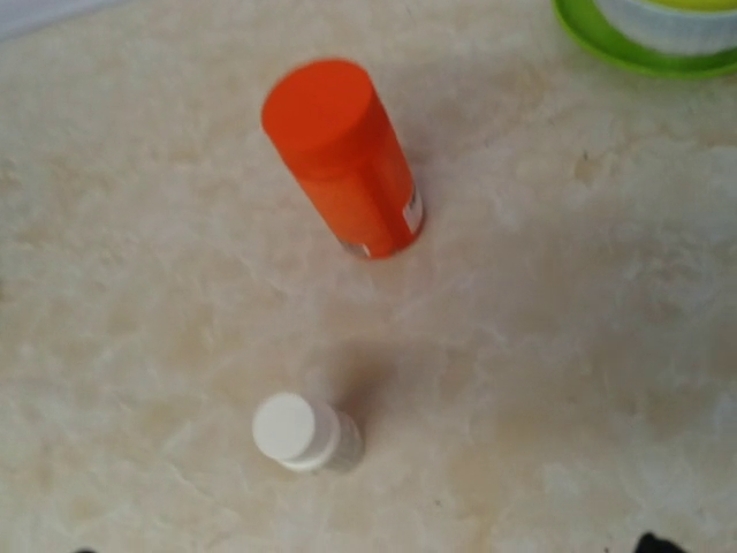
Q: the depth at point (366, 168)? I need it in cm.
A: 25.5 centimeters
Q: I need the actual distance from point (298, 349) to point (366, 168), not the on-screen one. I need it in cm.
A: 11.3 centimeters
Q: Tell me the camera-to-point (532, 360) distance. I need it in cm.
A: 27.7 centimeters
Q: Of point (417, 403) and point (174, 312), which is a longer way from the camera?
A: Point (174, 312)
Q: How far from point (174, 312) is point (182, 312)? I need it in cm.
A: 0.6 centimeters
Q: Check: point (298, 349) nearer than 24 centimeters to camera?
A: Nope
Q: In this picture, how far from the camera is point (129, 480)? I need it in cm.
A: 31.2 centimeters
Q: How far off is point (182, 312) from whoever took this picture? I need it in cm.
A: 35.1 centimeters
